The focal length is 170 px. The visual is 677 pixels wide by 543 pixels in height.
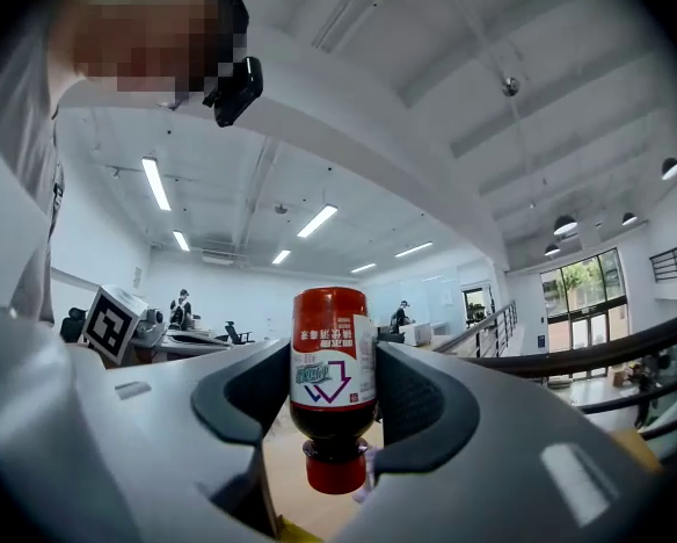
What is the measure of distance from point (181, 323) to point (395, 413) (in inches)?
198.14

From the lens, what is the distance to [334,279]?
6753 millimetres

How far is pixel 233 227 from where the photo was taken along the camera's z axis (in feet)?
12.562

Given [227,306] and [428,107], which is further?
[227,306]

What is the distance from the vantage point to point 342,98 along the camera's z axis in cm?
90.5

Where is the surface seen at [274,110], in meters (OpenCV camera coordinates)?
(-0.310, -0.768, 0.613)

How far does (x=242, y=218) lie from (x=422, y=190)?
11.989 ft

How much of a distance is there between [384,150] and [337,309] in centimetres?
124.6

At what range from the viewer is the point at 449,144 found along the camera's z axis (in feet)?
6.935

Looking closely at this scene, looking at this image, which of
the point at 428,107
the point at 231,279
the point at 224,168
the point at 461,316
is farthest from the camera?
the point at 231,279

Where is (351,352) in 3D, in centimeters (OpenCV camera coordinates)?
(0.6, 3.9, 8.1)

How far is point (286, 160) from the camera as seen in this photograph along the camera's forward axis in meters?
2.399

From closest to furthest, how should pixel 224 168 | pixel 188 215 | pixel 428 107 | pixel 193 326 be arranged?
pixel 428 107, pixel 224 168, pixel 188 215, pixel 193 326

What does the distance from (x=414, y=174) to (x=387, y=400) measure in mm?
1437

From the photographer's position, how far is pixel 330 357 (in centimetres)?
7.8

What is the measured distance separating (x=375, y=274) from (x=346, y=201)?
3386 millimetres

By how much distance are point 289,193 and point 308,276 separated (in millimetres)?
3721

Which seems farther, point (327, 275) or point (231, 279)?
point (327, 275)

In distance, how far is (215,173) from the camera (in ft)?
7.234

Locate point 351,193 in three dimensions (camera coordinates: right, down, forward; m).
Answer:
(0.274, -1.575, 3.299)

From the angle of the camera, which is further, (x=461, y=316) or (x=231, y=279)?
(x=231, y=279)

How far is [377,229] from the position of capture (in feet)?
15.488

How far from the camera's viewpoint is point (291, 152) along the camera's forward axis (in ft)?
7.431
